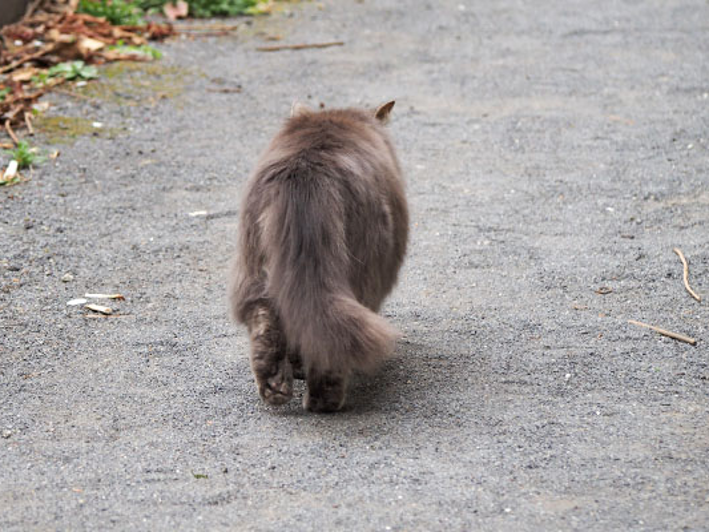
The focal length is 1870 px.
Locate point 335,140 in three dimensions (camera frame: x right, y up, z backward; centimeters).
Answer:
(-9, 58, -865)

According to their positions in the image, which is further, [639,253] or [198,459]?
[639,253]

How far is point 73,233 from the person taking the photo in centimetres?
1220

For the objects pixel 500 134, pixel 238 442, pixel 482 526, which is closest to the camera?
pixel 482 526

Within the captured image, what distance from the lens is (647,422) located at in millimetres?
7970

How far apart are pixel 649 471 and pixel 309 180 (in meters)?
2.01

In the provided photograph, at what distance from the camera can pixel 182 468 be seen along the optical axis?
729cm

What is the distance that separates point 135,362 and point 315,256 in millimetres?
1728

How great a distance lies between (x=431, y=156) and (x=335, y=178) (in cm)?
659

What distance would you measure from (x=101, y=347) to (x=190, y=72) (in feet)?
29.2

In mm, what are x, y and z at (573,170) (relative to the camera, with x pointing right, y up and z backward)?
(1655, 717, -14105)

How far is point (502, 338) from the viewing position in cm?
970

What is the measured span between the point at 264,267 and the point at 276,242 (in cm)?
37

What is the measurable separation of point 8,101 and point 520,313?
22.7ft

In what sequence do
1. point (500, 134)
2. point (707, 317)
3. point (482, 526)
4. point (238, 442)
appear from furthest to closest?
point (500, 134) > point (707, 317) > point (238, 442) > point (482, 526)

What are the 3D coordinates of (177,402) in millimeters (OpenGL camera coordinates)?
(-799, -616, -8440)

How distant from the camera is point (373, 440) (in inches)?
303

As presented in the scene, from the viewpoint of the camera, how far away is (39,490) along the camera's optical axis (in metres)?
7.01

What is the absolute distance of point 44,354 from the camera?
937 centimetres

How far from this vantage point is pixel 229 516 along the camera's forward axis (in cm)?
664

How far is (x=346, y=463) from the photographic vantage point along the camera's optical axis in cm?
731

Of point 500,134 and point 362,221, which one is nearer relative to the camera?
point 362,221

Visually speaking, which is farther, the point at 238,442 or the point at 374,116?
the point at 374,116
